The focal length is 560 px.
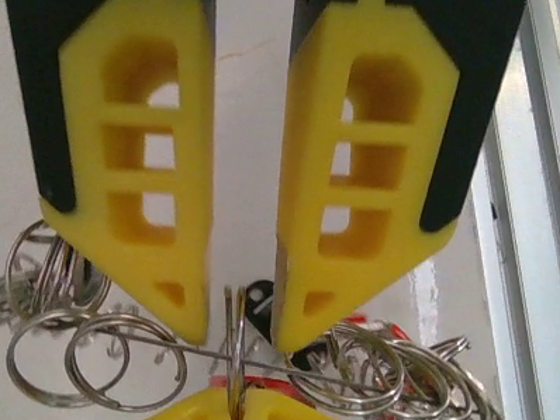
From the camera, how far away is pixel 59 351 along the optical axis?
0.826 ft

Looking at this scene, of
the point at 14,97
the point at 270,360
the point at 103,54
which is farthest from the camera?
the point at 14,97

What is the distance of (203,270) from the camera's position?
0.093m

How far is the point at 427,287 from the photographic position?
275 millimetres

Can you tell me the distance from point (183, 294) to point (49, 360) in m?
0.188

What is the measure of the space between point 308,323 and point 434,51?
49mm

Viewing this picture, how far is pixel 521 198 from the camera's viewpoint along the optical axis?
0.947 ft

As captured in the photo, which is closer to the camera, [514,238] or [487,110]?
[487,110]

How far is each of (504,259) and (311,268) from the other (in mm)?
217

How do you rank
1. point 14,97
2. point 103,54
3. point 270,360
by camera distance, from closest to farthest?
point 103,54, point 270,360, point 14,97

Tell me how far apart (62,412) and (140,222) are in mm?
194

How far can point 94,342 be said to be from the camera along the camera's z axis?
255 mm

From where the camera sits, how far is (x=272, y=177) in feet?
0.914

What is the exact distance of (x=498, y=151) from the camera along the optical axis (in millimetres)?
294

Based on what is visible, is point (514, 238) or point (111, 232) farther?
point (514, 238)

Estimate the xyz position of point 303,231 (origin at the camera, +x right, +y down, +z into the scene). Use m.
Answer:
(0.004, 0.003, 0.089)

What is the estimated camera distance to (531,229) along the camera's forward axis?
0.937ft

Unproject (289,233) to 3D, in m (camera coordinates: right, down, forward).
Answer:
(0.001, 0.004, 0.091)

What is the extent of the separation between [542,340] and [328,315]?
21.7cm

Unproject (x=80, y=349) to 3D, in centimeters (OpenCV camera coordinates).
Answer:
(-9.4, 6.6, 25.3)

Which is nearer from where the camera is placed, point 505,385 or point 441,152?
point 441,152

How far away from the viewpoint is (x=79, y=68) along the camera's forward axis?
76 mm

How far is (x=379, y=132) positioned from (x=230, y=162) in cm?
20.0
